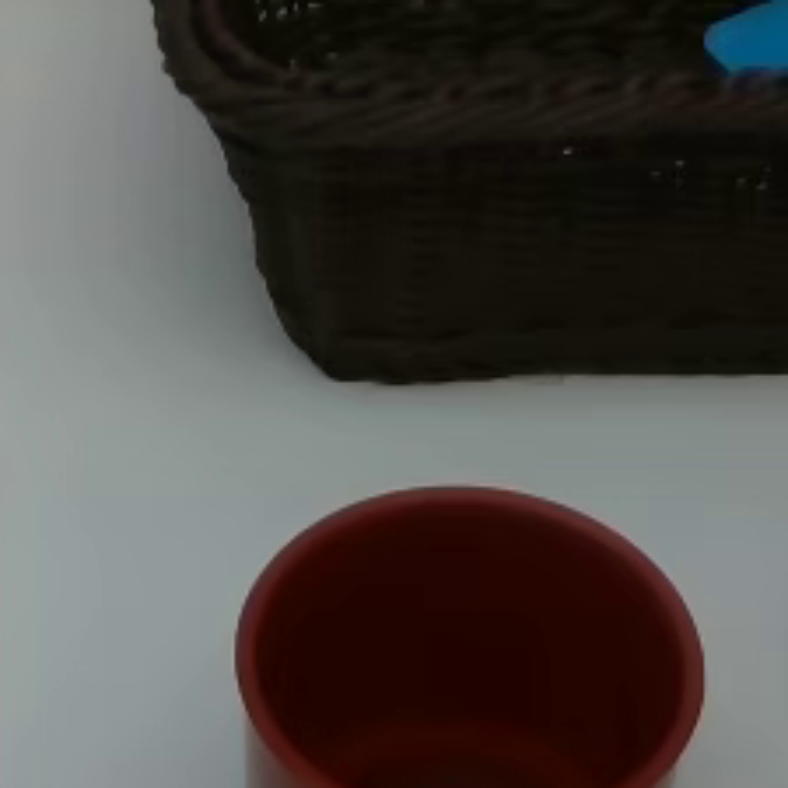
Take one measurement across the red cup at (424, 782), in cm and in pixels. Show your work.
Actual size ≈ 7.0 cm
Endpoints: (250, 782), (667, 782)
Size in the image = 667 - 250 = 417 px
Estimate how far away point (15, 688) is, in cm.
46.7
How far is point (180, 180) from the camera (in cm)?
58.9
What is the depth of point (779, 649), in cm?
48.2
